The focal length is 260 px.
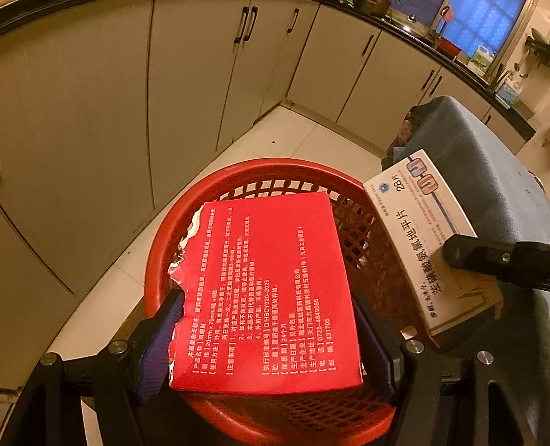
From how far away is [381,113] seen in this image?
4.385 ft

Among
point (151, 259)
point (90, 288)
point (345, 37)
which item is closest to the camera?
point (151, 259)

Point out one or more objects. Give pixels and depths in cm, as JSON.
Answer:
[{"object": "red basket", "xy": [178, 213], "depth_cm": 15.0}, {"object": "red box", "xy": [268, 294], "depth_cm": 10.2}]

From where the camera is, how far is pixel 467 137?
299mm

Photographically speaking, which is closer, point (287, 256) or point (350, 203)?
point (287, 256)

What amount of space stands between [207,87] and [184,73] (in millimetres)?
147

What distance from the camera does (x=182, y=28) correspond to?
0.437 meters

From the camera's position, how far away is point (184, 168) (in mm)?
882

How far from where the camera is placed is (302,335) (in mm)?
90

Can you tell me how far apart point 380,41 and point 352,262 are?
135.1cm

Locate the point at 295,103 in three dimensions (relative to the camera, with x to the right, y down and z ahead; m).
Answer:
(0.134, -0.748, 1.526)

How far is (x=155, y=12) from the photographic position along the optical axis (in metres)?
0.338

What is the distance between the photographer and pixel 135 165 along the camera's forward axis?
59.6cm

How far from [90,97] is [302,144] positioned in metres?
1.163

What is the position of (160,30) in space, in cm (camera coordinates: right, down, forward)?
(-22.6, -38.9, 38.5)

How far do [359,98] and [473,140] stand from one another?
122.3cm

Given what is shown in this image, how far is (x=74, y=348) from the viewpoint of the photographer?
53.9 cm

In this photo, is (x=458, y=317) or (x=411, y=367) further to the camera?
(x=458, y=317)
